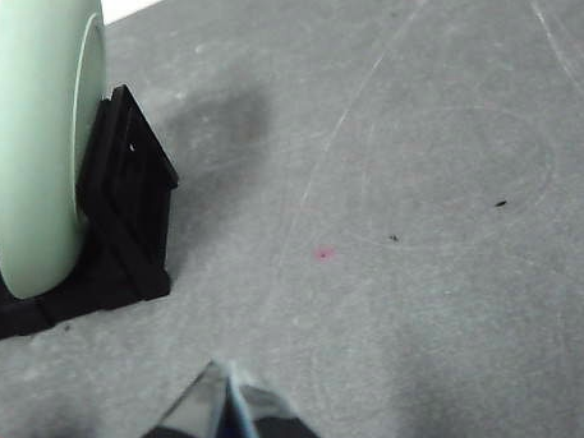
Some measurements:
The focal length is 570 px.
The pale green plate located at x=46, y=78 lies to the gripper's left.
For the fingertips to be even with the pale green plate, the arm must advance 13.5 centimeters.
